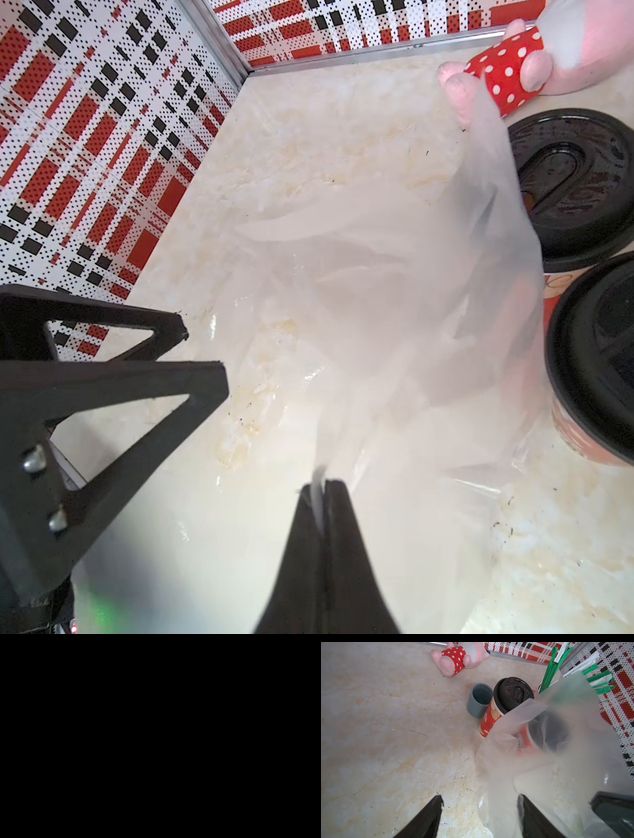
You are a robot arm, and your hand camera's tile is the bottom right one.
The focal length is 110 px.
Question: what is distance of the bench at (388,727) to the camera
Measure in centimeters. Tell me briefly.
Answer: The distance between the lens and the bench at (388,727) is 29.1 centimeters.

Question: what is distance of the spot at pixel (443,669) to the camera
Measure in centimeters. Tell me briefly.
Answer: The distance between the lens and the spot at pixel (443,669) is 35.2 centimeters.

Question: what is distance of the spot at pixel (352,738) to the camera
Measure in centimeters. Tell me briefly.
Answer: The distance between the lens and the spot at pixel (352,738) is 26.1 centimeters.

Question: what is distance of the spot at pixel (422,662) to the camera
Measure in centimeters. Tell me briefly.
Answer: The distance between the lens and the spot at pixel (422,662) is 37.9 centimeters.

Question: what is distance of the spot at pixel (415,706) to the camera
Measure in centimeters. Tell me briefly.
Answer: The distance between the lens and the spot at pixel (415,706) is 32.7 centimeters.

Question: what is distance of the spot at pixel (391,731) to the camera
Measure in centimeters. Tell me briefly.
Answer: The distance between the lens and the spot at pixel (391,731) is 28.9 centimeters.

